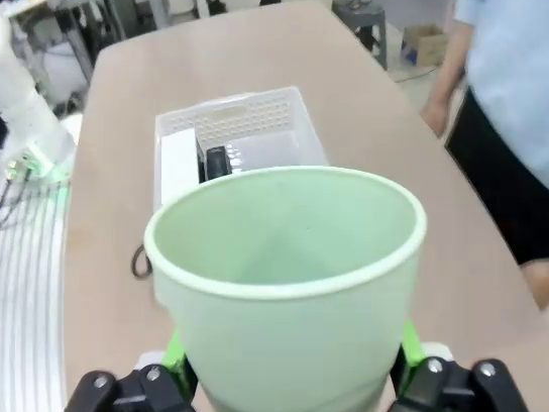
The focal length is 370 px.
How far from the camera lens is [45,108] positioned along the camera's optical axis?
69.1 centimetres

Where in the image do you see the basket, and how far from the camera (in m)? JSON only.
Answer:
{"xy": [245, 116], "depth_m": 0.529}

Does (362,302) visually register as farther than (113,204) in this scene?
No

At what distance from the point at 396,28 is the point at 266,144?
2.304m

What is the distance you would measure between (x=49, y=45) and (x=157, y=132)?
191.7 cm

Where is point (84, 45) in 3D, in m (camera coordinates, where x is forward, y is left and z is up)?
(1.849, 1.158, 0.970)

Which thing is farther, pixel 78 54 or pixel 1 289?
pixel 78 54

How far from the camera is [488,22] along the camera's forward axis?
386 mm

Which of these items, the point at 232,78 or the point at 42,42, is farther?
the point at 42,42

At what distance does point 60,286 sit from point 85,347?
0.260m

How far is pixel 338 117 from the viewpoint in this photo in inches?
22.55

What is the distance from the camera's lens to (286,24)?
2.556 feet

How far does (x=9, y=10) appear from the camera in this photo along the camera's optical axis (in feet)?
5.075

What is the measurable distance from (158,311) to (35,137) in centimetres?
56.1

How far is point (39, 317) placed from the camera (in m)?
0.548

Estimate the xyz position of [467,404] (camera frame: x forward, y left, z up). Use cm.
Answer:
(9.0, -6.0, -6.2)

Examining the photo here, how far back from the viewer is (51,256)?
2.042ft

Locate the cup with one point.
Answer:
(285, 277)

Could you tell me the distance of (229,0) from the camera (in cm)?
264.5
